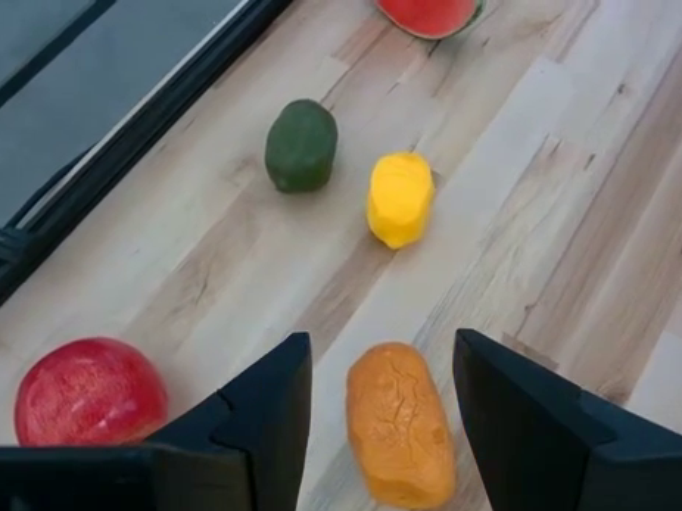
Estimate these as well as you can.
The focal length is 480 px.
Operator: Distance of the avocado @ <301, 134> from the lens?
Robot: About 34.3 cm from the camera.
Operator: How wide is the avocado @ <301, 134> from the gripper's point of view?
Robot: Around 5.1 cm, I'd say.
